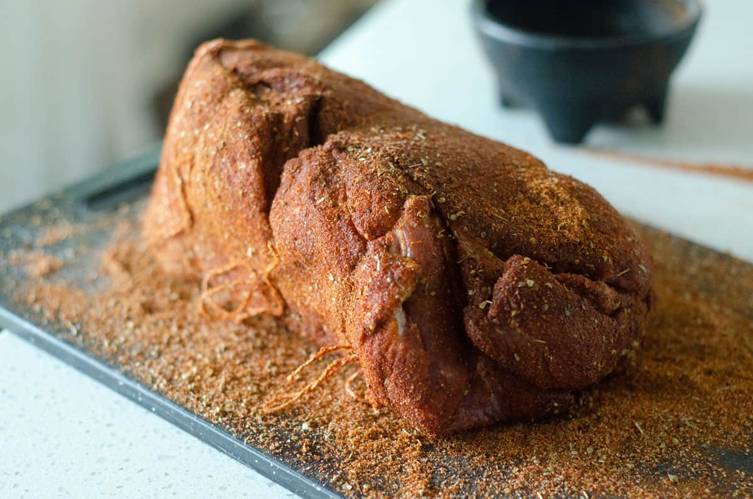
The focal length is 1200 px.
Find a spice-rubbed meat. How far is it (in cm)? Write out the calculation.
Location: (393, 240)
Opposite edges: (167, 131), (622, 353)
Apparent size = sqrt((622 - 167)^2 + (353 - 131)^2) = 506 px
Real size ≈ 21.0 cm
Depth = focal length * real size / apparent size = 1200 * 21.0 / 506 = 49.8 cm
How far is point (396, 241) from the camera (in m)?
0.475
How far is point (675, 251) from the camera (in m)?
0.616
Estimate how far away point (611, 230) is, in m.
0.503
